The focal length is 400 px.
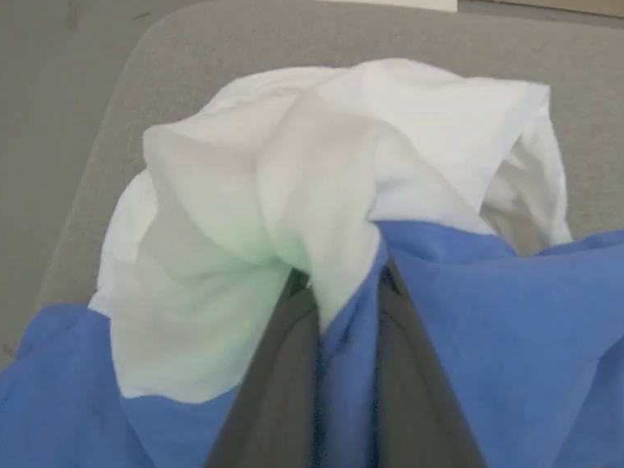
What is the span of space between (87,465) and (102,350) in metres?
0.047

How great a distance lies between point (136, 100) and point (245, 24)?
0.098 metres

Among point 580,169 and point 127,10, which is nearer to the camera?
point 580,169

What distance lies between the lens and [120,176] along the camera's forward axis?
0.257 metres

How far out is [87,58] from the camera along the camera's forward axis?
74.9cm

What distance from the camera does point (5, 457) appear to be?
17.9 cm

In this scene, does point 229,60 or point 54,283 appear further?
point 229,60

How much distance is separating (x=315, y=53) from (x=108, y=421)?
0.244 metres

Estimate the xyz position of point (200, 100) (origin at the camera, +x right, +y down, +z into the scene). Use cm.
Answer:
(-7.5, -9.0, 26.5)

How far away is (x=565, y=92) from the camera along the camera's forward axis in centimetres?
24.7

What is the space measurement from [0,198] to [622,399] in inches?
32.69

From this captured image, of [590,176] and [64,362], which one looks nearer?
[64,362]

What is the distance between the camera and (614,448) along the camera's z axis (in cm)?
15.1

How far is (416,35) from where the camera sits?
0.274 metres

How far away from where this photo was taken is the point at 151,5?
0.783 m

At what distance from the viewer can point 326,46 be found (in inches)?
10.75

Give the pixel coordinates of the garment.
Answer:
(506, 337)

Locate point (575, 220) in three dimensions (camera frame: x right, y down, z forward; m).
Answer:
(0.148, -0.008, 0.214)
